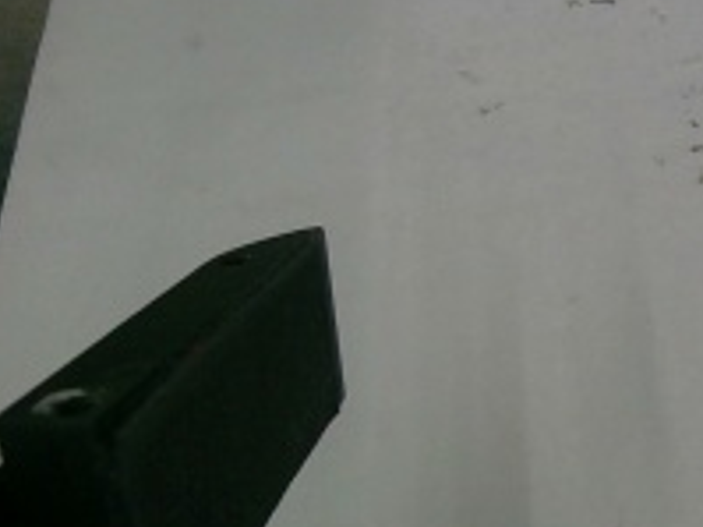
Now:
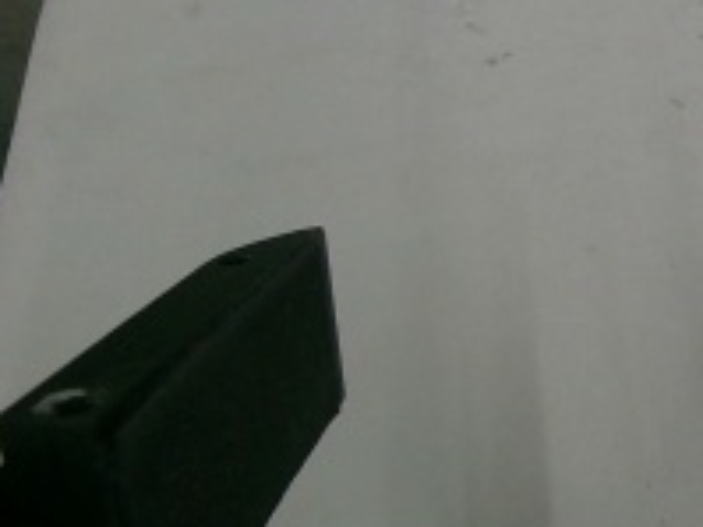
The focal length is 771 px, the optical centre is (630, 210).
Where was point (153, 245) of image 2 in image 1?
[152, 280]
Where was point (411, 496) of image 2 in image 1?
out of view
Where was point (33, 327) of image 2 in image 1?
[31, 358]
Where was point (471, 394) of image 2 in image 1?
[457, 437]
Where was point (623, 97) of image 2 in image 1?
[608, 152]
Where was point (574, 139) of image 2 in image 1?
[560, 191]
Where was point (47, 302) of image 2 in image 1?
[45, 333]
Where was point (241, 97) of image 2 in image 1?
[240, 134]
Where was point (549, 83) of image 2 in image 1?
[538, 134]
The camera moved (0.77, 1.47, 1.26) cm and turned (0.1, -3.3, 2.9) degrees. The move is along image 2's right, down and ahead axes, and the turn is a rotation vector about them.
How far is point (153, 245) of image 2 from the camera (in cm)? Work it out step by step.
Match in image 1: (152, 280)
Lens distortion: small
Corrected for the turn = (152, 280) rotated by (-0.1, 3.3, -2.9) degrees = (215, 301)
Shift in x = 215 - 153 = 62 px
Pixels from centre = 215 - 630 = -415 px
Depth = (focal length * move right - pixels from centre * move ahead) / shift = (771 * 0.77 - (-415) * 1.26) / 62 = (593.67 - (-522.9)) / 62 = 1116.57 / 62 = 18.0 cm
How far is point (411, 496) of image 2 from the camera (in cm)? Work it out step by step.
Match in image 1: out of view, so can't triangulate
Depth ≈ 16.0 cm
